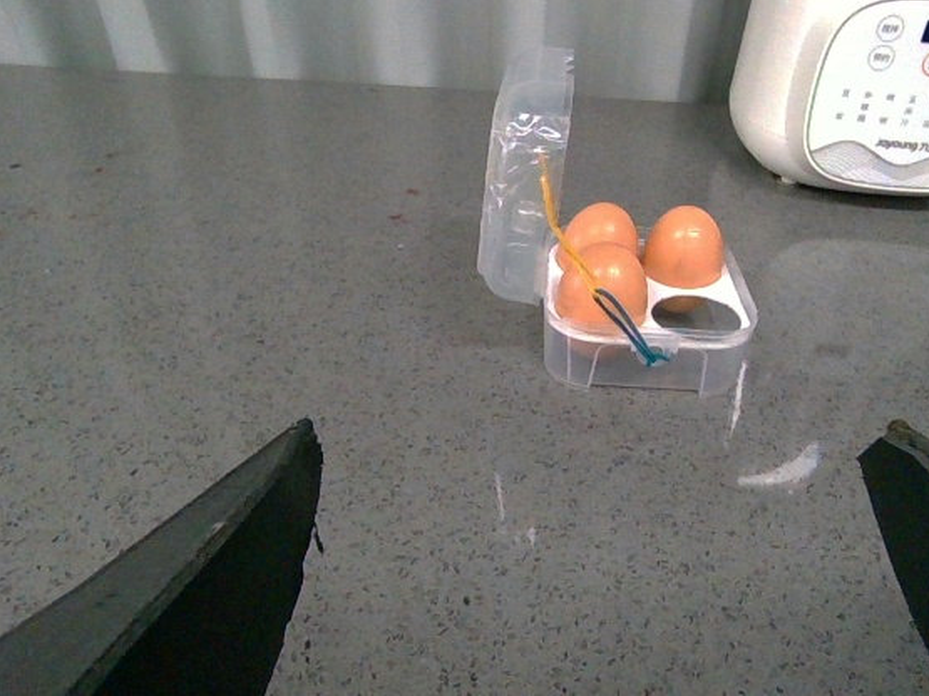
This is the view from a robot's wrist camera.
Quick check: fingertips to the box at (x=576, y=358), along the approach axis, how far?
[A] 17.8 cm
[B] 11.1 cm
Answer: A
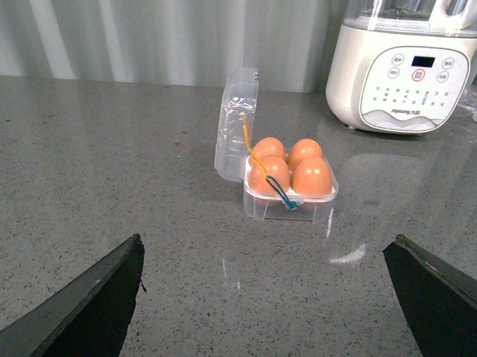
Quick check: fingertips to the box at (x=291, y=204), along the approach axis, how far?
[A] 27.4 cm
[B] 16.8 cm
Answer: B
